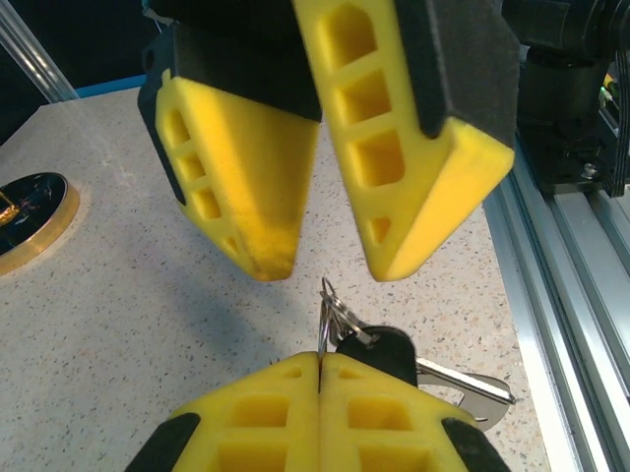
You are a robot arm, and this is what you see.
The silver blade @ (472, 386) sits 12.6 centimetres from the camera.
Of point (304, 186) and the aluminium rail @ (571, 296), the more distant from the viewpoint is the aluminium rail @ (571, 296).
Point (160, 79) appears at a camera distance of 10.8 centimetres.
